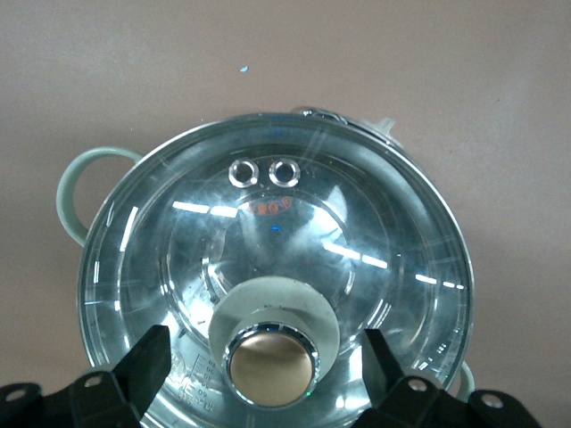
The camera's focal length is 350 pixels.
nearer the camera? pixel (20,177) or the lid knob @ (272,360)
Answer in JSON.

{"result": "lid knob @ (272,360)"}

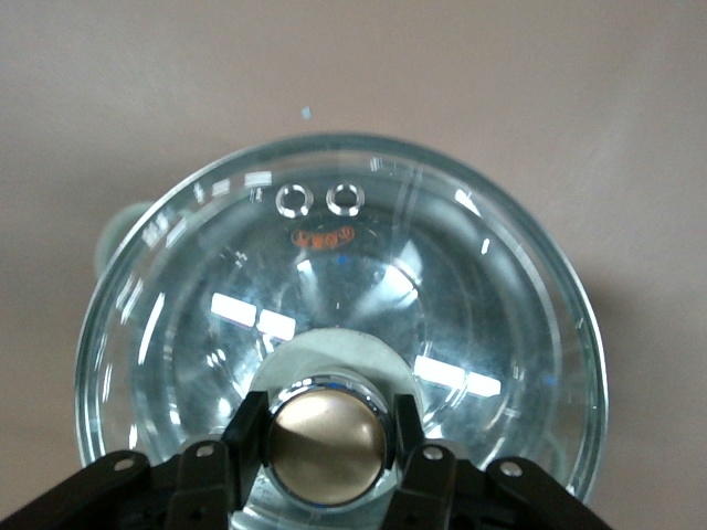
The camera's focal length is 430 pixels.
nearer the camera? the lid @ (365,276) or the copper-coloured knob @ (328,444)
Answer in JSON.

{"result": "copper-coloured knob"}

